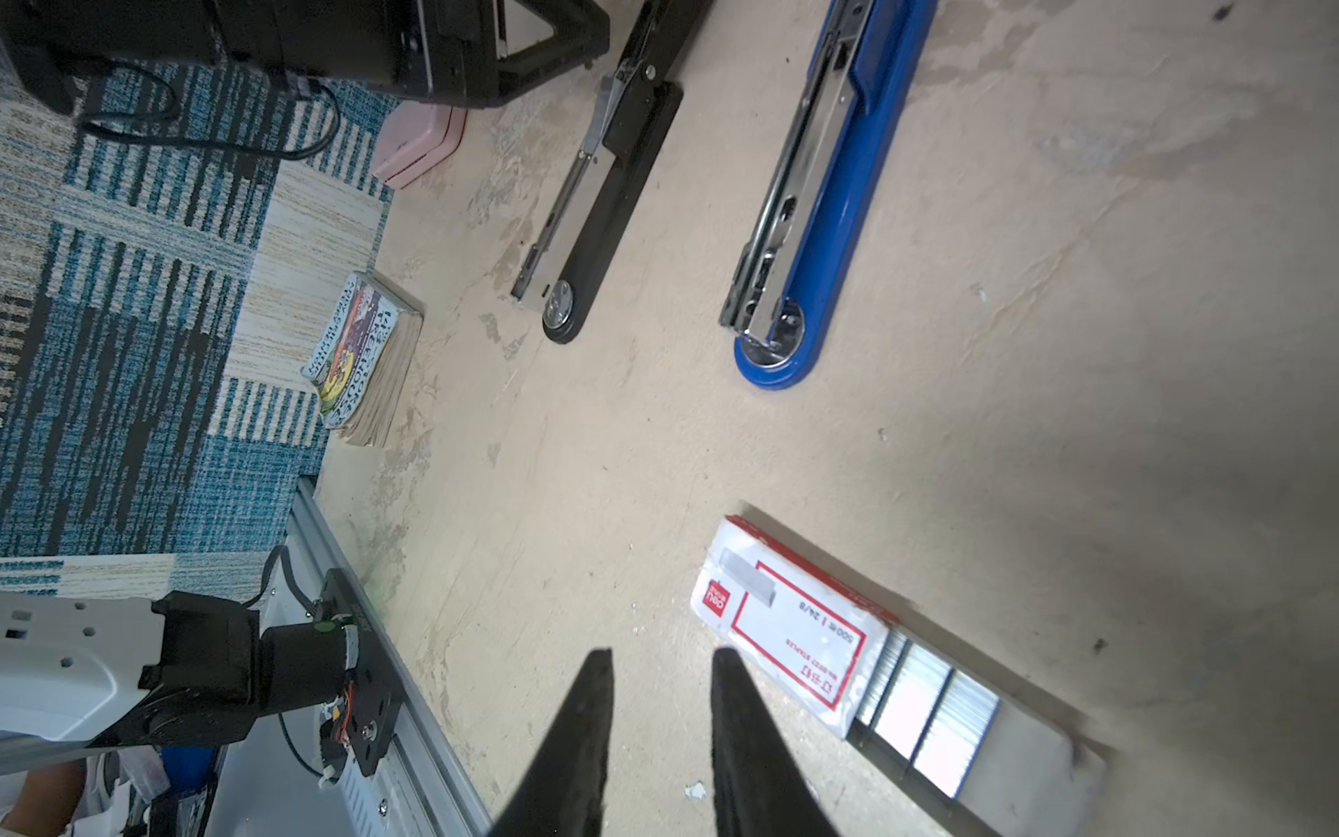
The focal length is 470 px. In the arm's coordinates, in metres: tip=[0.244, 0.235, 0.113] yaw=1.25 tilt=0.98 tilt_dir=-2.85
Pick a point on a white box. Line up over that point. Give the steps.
White box: at (811, 632)
Spot straight below the gripper: (824, 629)
Offset right in the picture ≈ -0.005 m
Offset up in the picture ≈ -0.001 m
Picture right, in the arm's axes = (cos(yaw), sin(yaw)) = (cos(1.25), sin(1.25)) = (0.315, 0.949)
Picture up, in the arm's axes = (-sin(yaw), cos(yaw)) = (-0.949, 0.315)
Move = offset right · picture right + offset up · picture up = -0.005 · (0.315, 0.949) + (-0.001) · (-0.949, 0.315) = (-0.001, -0.005) m
New position = tip + move = (0.244, 0.235) + (-0.001, -0.005) = (0.243, 0.230) m
Length of the move = √((-0.001)² + (-0.005)²) = 0.005 m
Lined up to begin with (within 0.02 m)? 0.005 < 0.02, so yes
